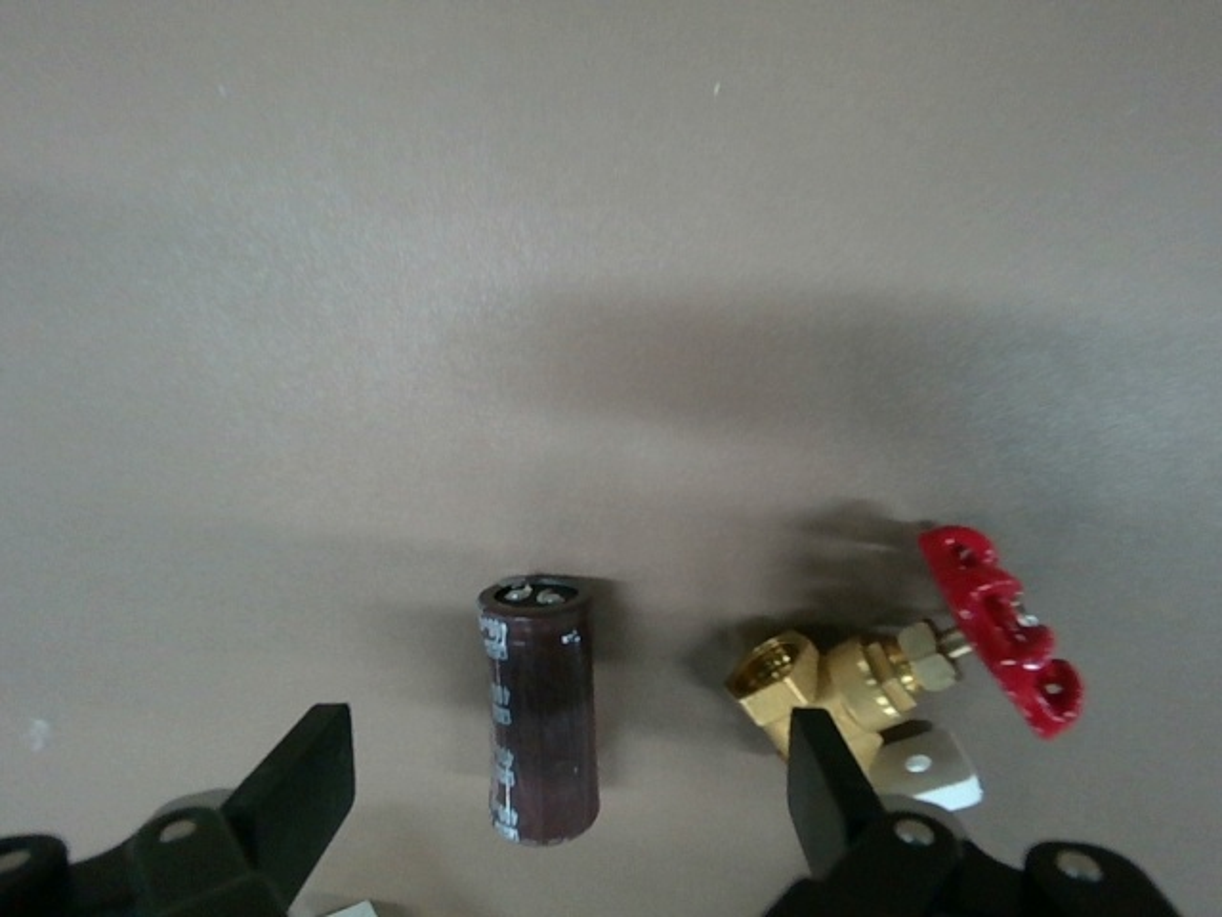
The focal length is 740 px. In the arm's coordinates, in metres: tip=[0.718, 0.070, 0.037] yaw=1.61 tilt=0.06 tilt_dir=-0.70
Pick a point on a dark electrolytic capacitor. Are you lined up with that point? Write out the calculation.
Dark electrolytic capacitor: pixel (531, 616)
Going straight down, the gripper lands at: (578, 710)
Error right in the image ≈ -0.010 m
Error up in the image ≈ 0.025 m
Image right, in the arm's axes = (cos(yaw), sin(yaw)) = (cos(1.61), sin(1.61)) = (-0.039, 0.999)
Image up, in the arm's axes = (-sin(yaw), cos(yaw)) = (-0.999, -0.039)
Move = error right × image right + error up × image up = -0.010 × (-0.039, 0.999) + 0.025 × (-0.999, -0.039) = (-0.025, -0.011) m
New position = tip + move = (0.718, 0.070) + (-0.025, -0.011) = (0.693, 0.059) m
Distance to move = √((-0.025)² + (-0.011)²) = 0.027 m
Lined up (within 0.02 m)? 0.027 ≥ 0.02, so no
